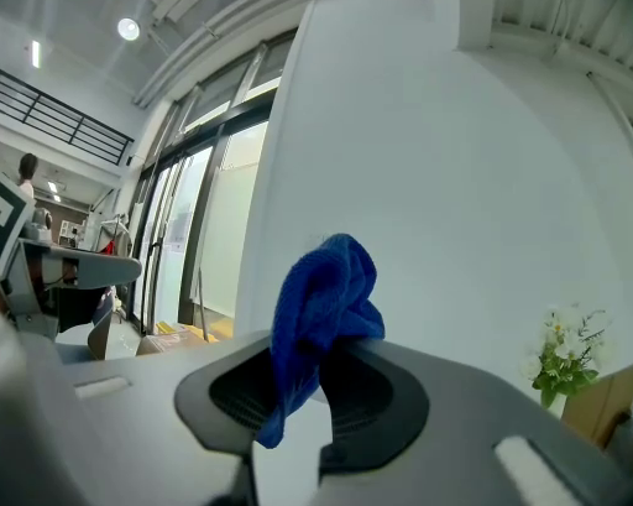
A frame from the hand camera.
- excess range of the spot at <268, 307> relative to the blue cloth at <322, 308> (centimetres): 68.9
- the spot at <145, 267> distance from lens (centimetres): 187.3
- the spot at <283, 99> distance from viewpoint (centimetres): 93.9
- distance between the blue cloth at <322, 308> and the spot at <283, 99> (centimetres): 131.7
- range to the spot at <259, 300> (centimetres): 79.6
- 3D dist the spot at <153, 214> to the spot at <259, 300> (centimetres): 251.3
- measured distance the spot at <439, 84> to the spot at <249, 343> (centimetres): 116.0
